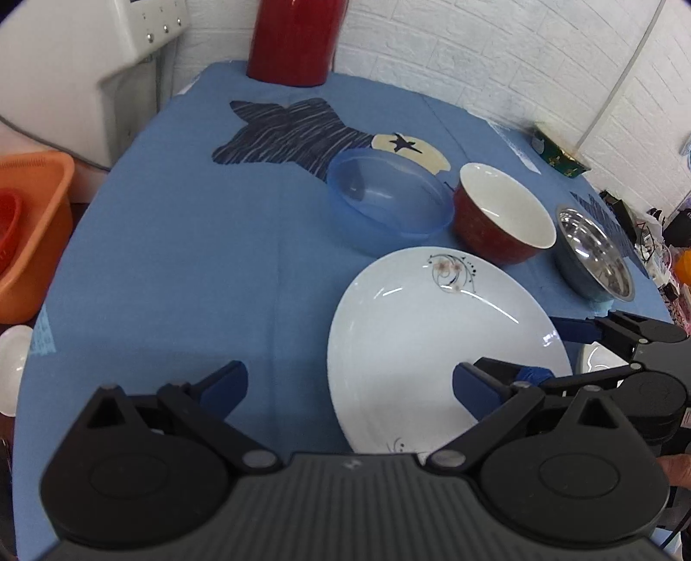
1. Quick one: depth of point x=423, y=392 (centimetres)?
19.1 cm.
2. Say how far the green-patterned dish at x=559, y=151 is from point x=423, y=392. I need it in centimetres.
62.2 cm.
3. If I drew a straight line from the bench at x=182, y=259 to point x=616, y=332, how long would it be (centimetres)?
31.2 cm.
